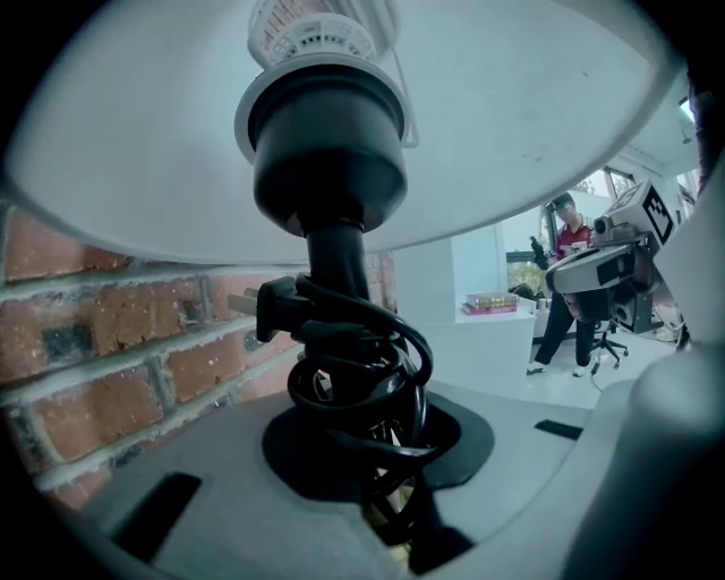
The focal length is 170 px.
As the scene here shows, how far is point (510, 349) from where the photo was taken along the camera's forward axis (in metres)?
0.59

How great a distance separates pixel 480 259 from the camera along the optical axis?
164.7 cm

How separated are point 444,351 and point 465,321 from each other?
159 mm

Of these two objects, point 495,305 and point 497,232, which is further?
point 497,232

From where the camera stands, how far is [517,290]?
1.62 m

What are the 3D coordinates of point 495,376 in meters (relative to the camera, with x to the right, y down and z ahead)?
(0.583, 0.387, 0.619)

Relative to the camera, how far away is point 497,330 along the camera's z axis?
598mm

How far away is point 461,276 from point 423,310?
4.292 ft

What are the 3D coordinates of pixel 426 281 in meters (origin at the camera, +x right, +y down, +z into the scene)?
(0.243, -0.039, 0.670)

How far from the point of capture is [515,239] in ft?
5.65

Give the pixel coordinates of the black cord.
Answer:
[354,368]

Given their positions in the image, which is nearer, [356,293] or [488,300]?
[356,293]

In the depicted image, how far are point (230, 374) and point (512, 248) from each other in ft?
8.62

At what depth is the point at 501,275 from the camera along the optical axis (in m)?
1.62

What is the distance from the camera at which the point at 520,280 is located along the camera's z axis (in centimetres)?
175.7

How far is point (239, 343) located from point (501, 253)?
2.22 metres

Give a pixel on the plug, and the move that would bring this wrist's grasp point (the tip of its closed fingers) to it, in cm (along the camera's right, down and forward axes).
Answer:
[266,307], offset (-5.6, -4.5, -3.5)

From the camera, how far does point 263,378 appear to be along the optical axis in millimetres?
177

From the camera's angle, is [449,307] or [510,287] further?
[510,287]
